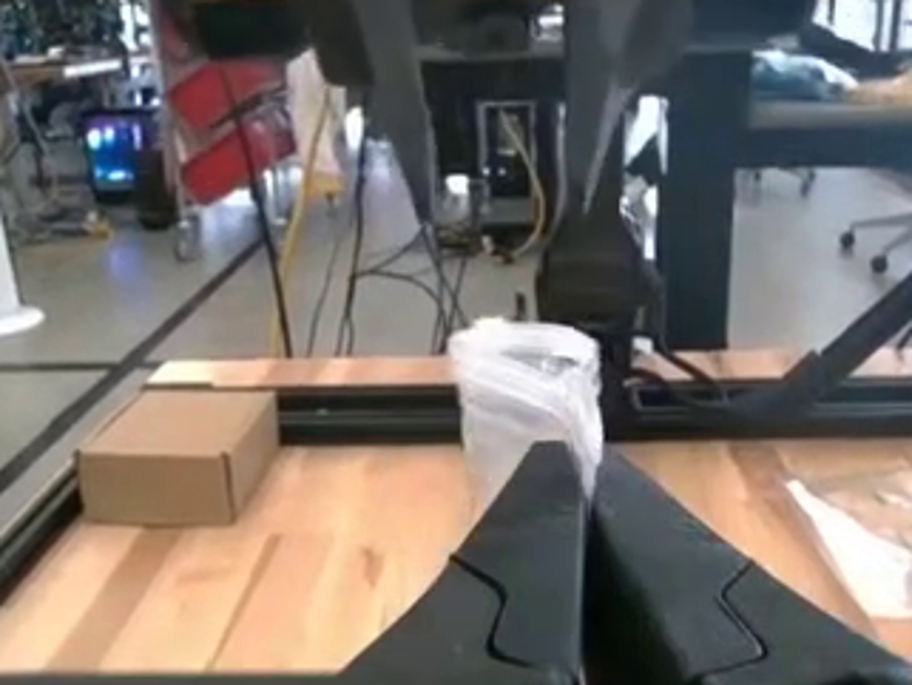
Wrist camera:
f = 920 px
Q: Is the cardboard box near (177, 459) small enough across to fit a 6 cm opening?
(A) Yes
(B) No
A: (B) No
Q: How far away from the viewer does the cardboard box near (177, 459) sit?
(A) 28 cm
(B) 60 cm
A: (B) 60 cm
